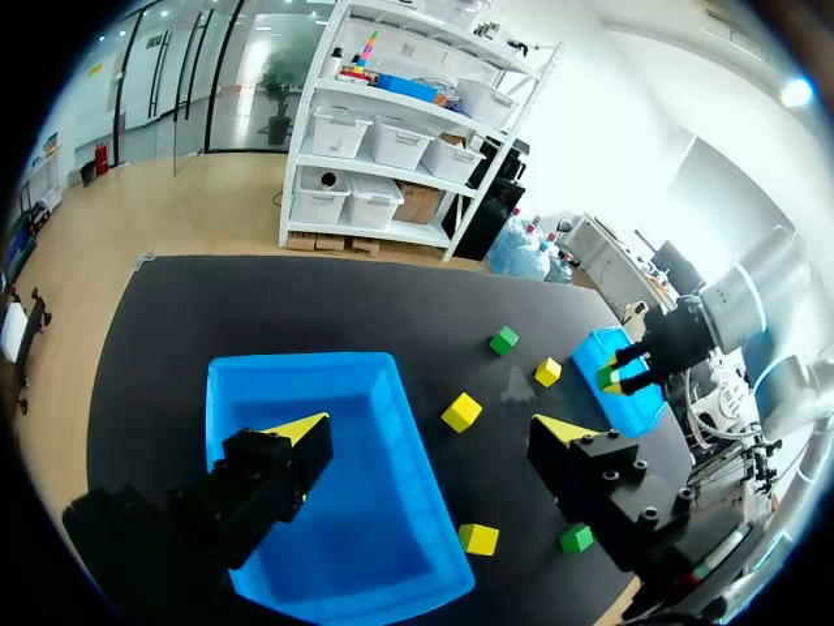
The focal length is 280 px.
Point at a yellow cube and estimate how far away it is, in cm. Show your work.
Location: (464, 410)
Edge pixels: (451, 425), (474, 400)
Size in pixels = √((474 - 451)² + (425 - 400)²) = 34 px
Real size ≈ 3.9 cm
Depth = focal length × real size / size in pixels = 280 × 3.9 / 34 = 32.1 cm
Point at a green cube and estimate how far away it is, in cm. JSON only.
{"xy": [504, 339], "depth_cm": 40.4}
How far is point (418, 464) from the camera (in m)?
0.204
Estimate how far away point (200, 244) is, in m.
1.137
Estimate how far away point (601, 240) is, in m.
2.721
